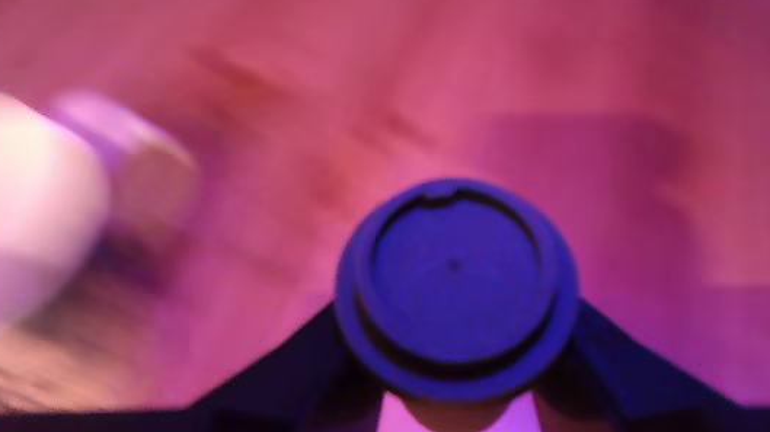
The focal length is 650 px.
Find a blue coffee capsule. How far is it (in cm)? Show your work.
Position in the image: (457, 288)
Opposite edges: (336, 277), (578, 305)
Size in pixels = √((578 − 336)² + (305 − 277)²) = 244 px
Physical size ≈ 3.4 cm
Distance from the camera = focal length × physical size ÷ size in pixels = 650 × 3.4 ÷ 244 = 9.1 cm
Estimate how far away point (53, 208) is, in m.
0.18
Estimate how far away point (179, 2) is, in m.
0.38
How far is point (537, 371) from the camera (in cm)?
8.4
